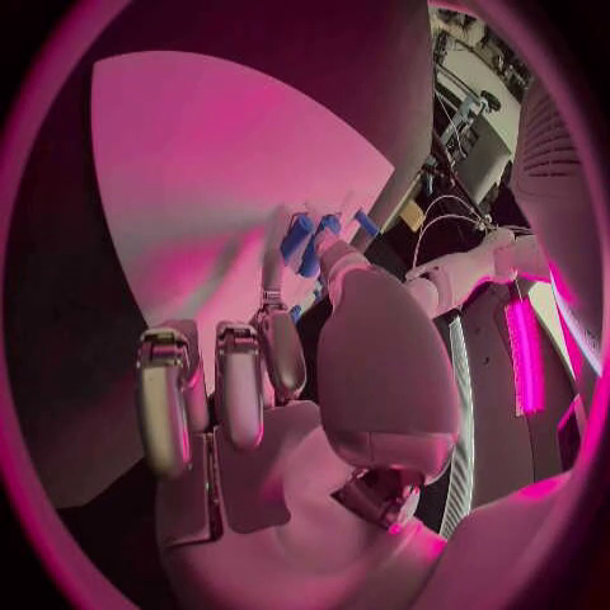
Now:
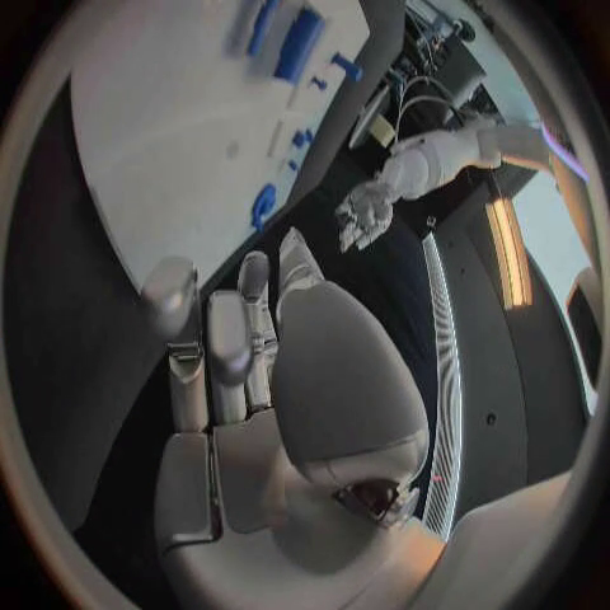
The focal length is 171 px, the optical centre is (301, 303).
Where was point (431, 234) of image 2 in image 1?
[458, 318]
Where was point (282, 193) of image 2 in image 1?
[307, 305]
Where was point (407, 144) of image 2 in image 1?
[421, 271]
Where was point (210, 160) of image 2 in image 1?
[248, 320]
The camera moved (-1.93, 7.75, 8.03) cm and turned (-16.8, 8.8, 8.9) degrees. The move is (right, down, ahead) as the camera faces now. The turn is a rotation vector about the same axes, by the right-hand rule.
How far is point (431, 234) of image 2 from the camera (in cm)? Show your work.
Match in image 1: (458, 318)
Lens distortion: too large to triangulate
Depth by eye ~ 231.4 cm
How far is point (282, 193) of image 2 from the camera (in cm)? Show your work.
Match in image 1: (307, 305)
Lens distortion: too large to triangulate
Depth by eye ~ 38.3 cm
